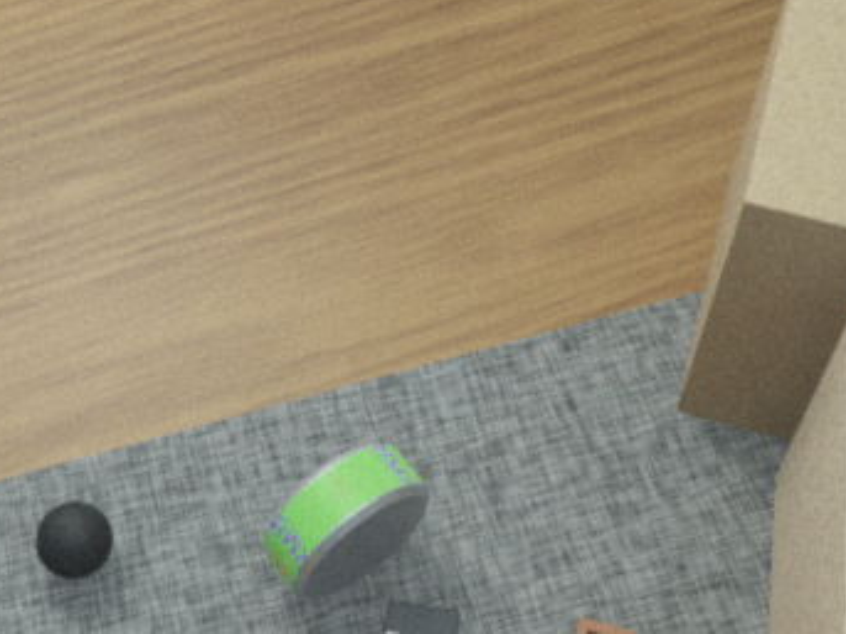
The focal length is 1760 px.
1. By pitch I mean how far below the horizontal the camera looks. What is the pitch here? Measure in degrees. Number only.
61
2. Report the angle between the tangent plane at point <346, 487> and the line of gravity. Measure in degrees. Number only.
88
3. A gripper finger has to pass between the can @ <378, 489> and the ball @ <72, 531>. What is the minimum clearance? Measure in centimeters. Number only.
8
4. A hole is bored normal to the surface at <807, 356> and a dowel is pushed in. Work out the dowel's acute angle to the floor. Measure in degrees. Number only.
0
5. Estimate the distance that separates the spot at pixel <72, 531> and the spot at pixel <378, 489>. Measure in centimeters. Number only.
16
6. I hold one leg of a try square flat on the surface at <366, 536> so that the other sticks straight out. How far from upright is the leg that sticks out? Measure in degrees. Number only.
90
